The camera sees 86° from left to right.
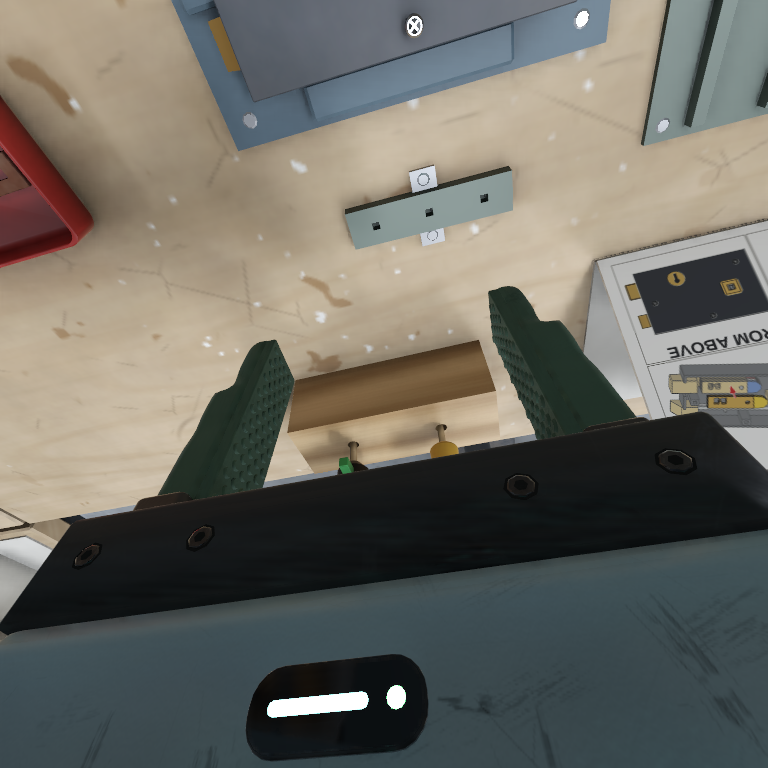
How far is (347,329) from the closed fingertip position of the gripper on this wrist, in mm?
233

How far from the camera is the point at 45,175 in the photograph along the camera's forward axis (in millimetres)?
262

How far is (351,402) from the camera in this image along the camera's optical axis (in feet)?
1.25

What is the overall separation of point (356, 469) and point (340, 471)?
0.050 feet

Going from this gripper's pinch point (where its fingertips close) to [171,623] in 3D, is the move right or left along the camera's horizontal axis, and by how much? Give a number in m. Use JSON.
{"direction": "left", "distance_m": 0.028}

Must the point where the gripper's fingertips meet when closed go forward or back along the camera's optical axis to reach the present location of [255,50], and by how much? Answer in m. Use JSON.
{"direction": "forward", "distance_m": 0.054}

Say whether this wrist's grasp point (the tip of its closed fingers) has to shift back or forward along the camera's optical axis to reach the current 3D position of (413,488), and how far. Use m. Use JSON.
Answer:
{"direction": "back", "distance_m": 0.089}

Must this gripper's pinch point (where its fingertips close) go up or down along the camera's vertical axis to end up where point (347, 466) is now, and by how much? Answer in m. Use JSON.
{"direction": "down", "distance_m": 0.086}

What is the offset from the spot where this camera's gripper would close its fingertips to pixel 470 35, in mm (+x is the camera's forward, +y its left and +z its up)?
(70, -47, 173)

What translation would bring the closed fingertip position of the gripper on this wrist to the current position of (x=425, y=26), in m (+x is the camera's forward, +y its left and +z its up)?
(0.050, -0.020, 0.160)

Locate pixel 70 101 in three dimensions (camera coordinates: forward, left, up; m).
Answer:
(0.250, 0.192, 0.173)

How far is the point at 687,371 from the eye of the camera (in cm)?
30.3

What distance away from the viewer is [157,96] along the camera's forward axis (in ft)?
0.82

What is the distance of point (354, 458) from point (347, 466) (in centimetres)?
3.7

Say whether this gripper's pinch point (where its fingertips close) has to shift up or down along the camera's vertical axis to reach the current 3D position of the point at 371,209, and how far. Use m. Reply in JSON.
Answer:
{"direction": "up", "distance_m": 0.109}

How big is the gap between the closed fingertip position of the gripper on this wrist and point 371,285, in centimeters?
20.8

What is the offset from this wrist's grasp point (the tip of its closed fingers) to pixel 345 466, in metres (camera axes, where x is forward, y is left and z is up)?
(0.186, 0.032, -0.085)

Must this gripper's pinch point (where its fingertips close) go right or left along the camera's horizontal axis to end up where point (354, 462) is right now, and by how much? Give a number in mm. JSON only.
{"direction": "left", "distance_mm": 26}

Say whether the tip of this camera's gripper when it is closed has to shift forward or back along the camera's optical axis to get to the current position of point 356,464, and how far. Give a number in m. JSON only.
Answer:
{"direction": "forward", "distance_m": 0.206}
